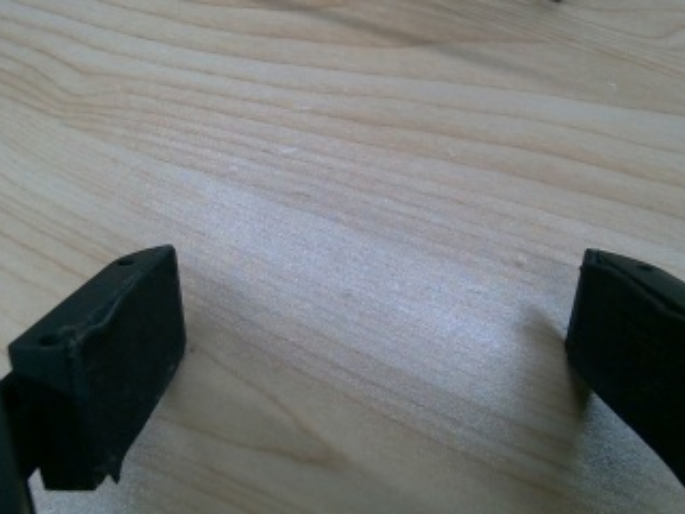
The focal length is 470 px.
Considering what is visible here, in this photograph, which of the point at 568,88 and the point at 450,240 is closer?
the point at 450,240

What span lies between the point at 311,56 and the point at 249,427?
4.16 inches

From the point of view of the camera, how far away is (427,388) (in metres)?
0.096

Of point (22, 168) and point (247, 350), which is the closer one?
point (247, 350)

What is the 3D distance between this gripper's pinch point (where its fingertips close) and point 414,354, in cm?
2.1

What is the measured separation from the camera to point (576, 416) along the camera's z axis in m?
0.094

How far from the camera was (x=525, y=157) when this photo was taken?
123 millimetres

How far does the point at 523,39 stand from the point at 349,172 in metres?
0.074

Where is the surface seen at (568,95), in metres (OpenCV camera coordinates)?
(0.065, -0.046, 0.133)

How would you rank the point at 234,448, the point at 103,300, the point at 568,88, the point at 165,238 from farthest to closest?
the point at 568,88 → the point at 165,238 → the point at 234,448 → the point at 103,300

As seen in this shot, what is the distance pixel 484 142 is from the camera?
12.5 cm

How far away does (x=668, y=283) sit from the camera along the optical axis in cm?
7.4

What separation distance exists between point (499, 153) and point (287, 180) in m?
0.056

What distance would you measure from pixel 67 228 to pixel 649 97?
6.35 inches

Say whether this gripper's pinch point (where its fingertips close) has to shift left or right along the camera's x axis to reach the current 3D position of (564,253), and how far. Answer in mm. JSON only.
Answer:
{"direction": "right", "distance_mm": 45}

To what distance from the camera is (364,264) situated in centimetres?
10.9

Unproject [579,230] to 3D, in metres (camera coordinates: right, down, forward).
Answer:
(0.058, -0.007, 0.114)

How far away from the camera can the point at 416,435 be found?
9.2 cm

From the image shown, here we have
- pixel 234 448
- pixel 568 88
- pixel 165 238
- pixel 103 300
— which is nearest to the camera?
pixel 103 300

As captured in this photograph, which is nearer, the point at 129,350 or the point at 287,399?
the point at 129,350

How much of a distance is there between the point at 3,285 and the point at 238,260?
0.054 meters

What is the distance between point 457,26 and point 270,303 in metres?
0.106

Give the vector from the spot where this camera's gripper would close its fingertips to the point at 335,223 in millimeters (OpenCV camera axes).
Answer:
(-9, -15, 1)

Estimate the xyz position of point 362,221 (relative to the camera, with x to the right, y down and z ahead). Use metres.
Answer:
(0.005, -0.009, 0.114)

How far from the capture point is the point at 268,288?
10.6cm

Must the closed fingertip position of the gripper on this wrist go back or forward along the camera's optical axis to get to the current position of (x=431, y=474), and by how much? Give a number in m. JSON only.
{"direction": "back", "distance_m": 0.023}

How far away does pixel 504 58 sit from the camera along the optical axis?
0.459 ft
